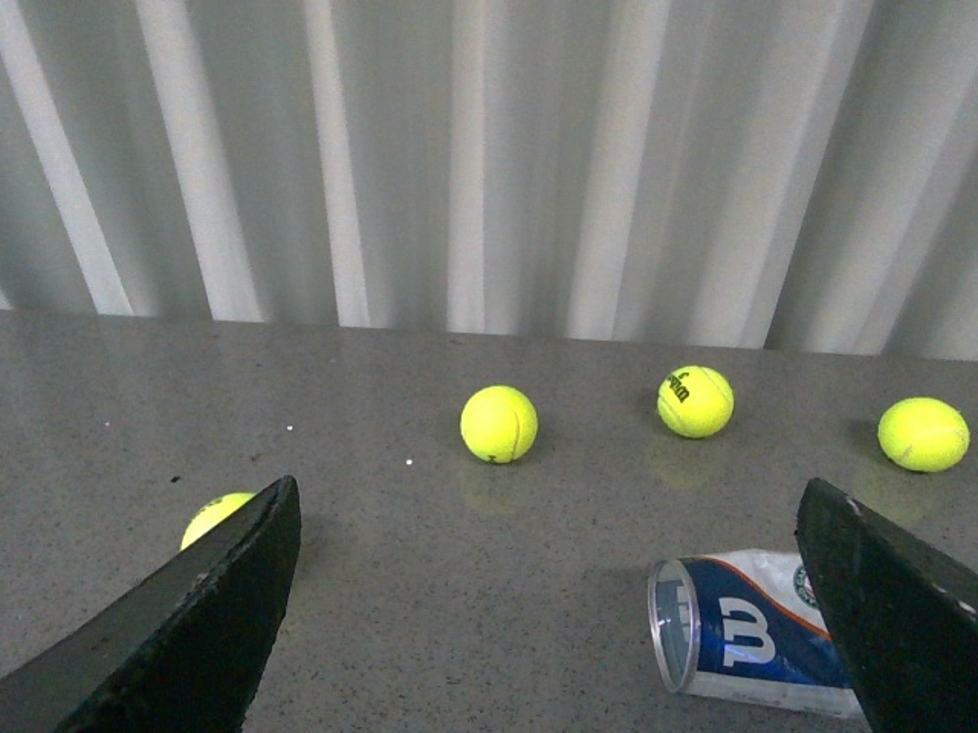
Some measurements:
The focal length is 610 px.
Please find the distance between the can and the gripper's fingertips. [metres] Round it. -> 0.29 m
